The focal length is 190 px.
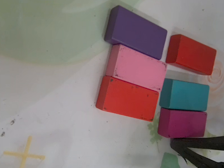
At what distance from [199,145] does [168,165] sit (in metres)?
0.043

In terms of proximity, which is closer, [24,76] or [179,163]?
[24,76]

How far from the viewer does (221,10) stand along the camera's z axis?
0.256 m

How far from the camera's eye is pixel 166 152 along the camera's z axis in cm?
23.1

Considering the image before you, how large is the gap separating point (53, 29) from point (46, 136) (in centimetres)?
8.6

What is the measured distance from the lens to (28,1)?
0.143 metres

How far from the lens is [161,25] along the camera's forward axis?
0.690 ft

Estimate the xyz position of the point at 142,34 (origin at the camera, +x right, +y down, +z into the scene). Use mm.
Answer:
(28, -44, 184)

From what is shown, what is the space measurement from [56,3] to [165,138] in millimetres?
179

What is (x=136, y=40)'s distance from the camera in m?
0.180

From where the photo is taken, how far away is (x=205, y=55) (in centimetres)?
22.8

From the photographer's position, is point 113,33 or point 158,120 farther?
point 158,120

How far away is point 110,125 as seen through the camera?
7.47 inches

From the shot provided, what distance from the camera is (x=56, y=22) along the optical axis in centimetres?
15.5

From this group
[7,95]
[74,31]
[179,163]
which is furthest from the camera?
[179,163]

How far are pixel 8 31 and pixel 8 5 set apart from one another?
0.060ft

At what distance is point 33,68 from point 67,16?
51 mm

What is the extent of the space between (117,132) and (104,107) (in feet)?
0.123

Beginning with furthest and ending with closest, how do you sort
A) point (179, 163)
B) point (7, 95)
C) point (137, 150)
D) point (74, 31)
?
point (179, 163)
point (137, 150)
point (74, 31)
point (7, 95)

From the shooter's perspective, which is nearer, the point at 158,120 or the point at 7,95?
the point at 7,95

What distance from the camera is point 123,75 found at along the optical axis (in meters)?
0.177

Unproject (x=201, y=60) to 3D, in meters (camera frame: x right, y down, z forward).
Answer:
(0.100, -0.025, 0.225)

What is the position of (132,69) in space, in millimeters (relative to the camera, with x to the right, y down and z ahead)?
(19, -13, 182)
